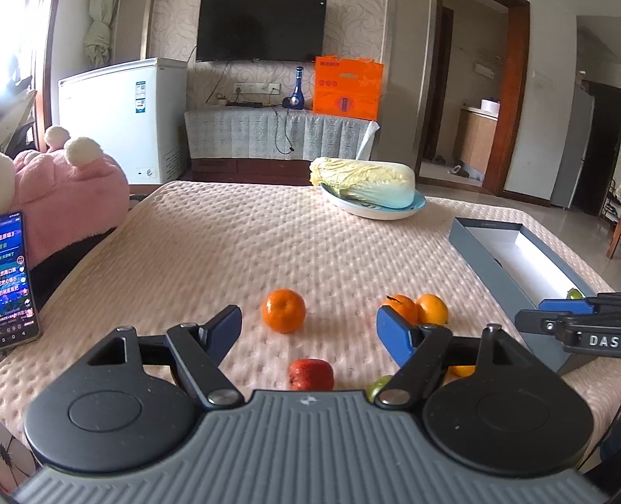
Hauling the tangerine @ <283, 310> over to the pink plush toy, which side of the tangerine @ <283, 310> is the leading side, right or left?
left

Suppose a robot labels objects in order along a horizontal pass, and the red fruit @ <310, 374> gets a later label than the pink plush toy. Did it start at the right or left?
left

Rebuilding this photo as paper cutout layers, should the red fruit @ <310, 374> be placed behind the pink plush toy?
no

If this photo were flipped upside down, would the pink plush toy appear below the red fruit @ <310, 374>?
yes

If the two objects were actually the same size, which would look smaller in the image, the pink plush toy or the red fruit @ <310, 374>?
the pink plush toy

